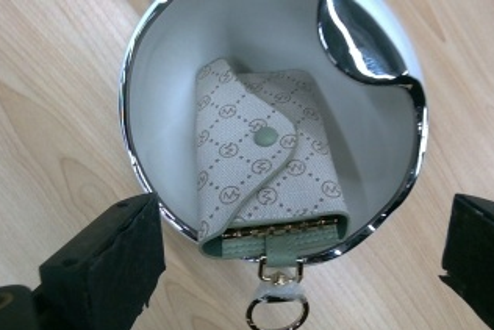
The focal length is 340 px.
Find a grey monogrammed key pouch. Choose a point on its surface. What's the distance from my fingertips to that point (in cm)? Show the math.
Where the fingertips would meet: pixel (299, 207), depth ≈ 11.2 cm
Grey monogrammed key pouch: pixel (274, 215), depth ≈ 13.5 cm
Forward = object depth − fingertip depth = 13.5 − 11.2 = 2.3 cm
Right of the fingertips ≈ -0.8 cm
Down from the fingertips ≈ 0.4 cm
Total distance = √(forward² + right² + down²) = √(2.3² + (-0.8)² + 0.4²) = 2.5 cm
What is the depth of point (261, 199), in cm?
13.8
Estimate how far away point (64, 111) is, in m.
0.204
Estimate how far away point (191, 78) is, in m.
0.182
